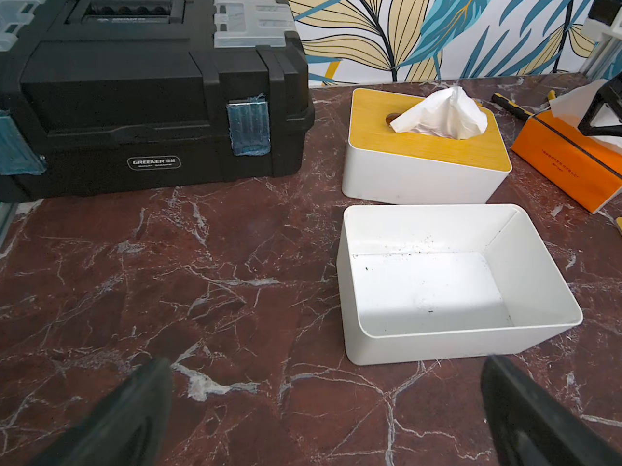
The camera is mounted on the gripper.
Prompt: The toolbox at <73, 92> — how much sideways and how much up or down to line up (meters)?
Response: left: 0.252 / up: 0.021

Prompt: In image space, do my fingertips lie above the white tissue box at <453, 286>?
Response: No.

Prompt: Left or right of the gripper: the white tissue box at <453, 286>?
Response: right

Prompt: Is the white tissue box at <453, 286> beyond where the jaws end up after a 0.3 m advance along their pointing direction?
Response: No.

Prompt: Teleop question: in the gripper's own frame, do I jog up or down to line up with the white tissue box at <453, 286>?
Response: down

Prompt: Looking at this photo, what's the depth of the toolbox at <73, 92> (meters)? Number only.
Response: 0.324

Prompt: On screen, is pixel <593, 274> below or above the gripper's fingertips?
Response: Above.

